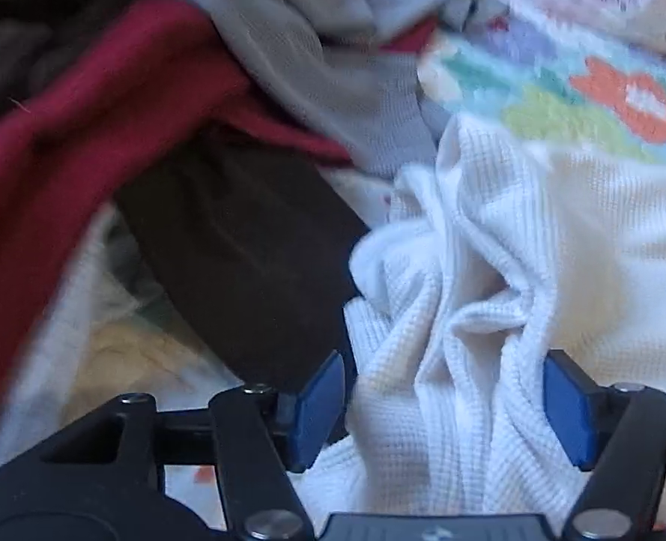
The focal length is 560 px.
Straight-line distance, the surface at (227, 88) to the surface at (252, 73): 2.9 cm.
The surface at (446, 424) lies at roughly 14.8 cm from the camera.
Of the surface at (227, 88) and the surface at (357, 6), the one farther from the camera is the surface at (357, 6).
